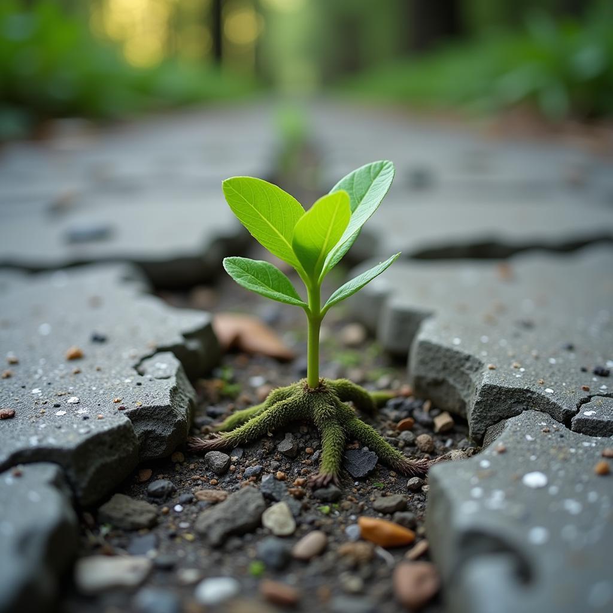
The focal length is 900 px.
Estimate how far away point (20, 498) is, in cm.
25.8
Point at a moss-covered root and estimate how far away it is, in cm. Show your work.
Location: (385, 449)
Opposite edges: (346, 423), (423, 475)
Apparent size = √((423 - 346)² + (475 - 423)²) = 93 px
Actual size ≈ 3.1 cm
Distance from the camera = focal length · actual size / apparent size = 900 · 3.1 / 93 = 30.0 cm
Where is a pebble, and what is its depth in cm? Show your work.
Location: (110, 572)
Opposite edges: (75, 577), (151, 567)
Apparent size = √((151 - 75)² + (577 - 567)²) = 77 px
Actual size ≈ 2.1 cm
Distance from the camera = focal length · actual size / apparent size = 900 · 2.1 / 77 = 24.5 cm
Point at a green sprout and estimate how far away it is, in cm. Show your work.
Location: (312, 266)
Opposite edges: (292, 197), (319, 484)
Apparent size = √((319 - 292)² + (484 - 197)²) = 288 px
Actual size ≈ 9.7 cm
Distance from the camera = focal length · actual size / apparent size = 900 · 9.7 / 288 = 30.3 cm
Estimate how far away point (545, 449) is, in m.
0.282
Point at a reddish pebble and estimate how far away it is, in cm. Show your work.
Location: (279, 592)
Opposite edges: (260, 586), (299, 599)
Apparent size = √((299 - 260)² + (599 - 586)²) = 41 px
Actual size ≈ 1.1 cm
Distance from the camera = focal length · actual size / apparent size = 900 · 1.1 / 41 = 24.1 cm
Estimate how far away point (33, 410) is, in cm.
30.6
